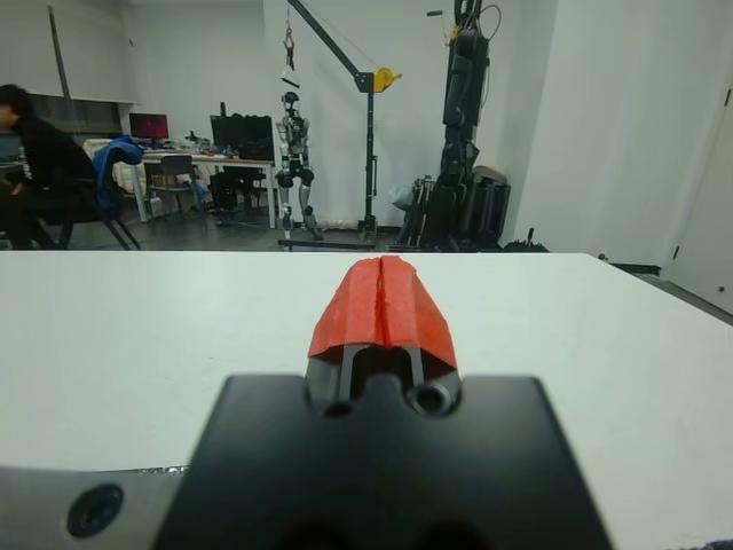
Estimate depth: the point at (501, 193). About 273.8 cm from the camera.
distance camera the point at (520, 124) The point at (520, 124) sits about 271.7 cm away.
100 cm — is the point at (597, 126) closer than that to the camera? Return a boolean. False
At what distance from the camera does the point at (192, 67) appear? I'd estimate 351.8 cm.
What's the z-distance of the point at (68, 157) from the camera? The camera is 210.6 cm from the point at (68, 157).
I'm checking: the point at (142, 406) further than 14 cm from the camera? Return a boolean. True
